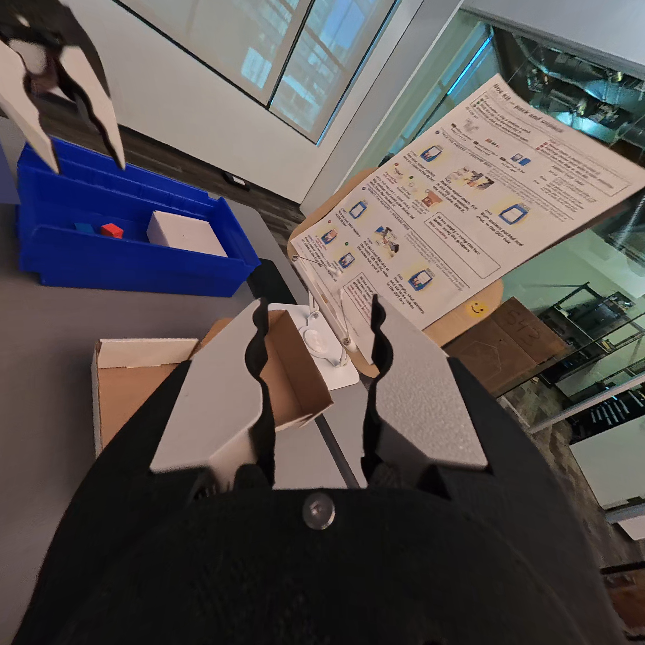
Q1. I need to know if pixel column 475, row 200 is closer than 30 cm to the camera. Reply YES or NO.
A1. NO

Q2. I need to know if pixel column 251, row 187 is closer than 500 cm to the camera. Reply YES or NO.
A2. YES

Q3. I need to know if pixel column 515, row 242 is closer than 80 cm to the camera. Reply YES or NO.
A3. YES

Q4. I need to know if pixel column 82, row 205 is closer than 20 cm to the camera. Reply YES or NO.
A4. NO

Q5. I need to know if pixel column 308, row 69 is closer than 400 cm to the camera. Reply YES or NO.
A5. YES

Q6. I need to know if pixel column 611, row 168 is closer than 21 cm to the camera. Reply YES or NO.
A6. NO

